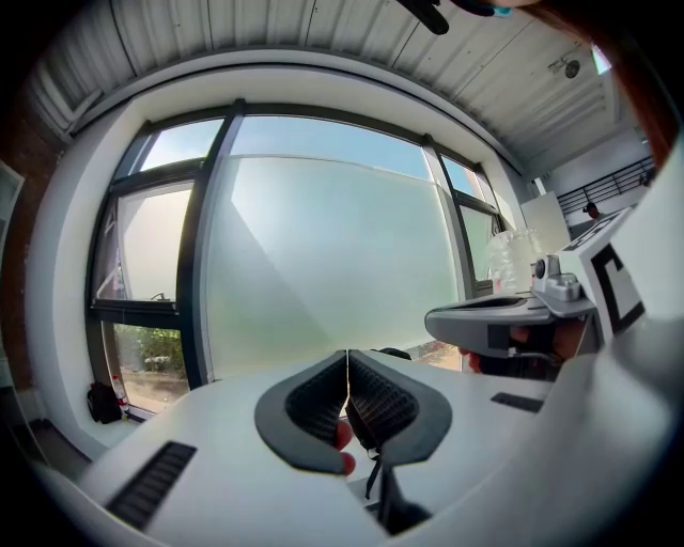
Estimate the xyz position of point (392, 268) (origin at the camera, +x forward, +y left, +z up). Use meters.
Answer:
(0.937, -0.287, 0.016)

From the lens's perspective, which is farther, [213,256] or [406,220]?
[406,220]

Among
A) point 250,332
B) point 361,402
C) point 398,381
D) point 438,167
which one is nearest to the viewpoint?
point 398,381

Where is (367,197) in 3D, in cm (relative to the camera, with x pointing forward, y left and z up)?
(97.3, -14.4, 47.5)

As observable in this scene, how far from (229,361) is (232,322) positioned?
19.6 centimetres

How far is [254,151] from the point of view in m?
0.820

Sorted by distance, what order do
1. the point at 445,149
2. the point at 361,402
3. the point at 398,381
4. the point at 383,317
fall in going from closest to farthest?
the point at 398,381, the point at 361,402, the point at 383,317, the point at 445,149

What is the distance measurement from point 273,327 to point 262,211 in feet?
1.969

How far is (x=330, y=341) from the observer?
766 mm

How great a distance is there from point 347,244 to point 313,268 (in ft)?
0.768

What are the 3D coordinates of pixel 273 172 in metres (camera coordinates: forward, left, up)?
(0.826, 0.423, 0.587)

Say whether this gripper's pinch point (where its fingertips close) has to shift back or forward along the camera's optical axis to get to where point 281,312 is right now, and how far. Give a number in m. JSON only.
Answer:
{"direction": "forward", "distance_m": 0.616}

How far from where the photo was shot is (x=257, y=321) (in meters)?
0.687

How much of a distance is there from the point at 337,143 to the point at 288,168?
17.47 inches

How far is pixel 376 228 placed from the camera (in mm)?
953

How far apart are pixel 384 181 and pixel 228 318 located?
1262 millimetres

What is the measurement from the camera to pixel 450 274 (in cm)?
108.3

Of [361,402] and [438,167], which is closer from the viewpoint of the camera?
[361,402]

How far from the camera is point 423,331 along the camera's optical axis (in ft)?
3.064

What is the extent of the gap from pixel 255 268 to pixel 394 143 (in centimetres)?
149.3

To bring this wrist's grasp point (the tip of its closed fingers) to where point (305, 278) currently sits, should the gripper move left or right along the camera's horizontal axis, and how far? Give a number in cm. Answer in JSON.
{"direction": "left", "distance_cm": 20.3}

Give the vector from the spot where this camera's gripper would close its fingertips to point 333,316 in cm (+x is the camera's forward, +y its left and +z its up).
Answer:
(68.3, 6.1, -17.5)

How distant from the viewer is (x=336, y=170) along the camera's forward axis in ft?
3.103

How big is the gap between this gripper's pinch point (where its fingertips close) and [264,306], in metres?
0.721

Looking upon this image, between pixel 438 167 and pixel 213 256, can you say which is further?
pixel 438 167

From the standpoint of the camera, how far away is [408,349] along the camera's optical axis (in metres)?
0.900

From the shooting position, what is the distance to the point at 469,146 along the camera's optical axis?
50.05 inches
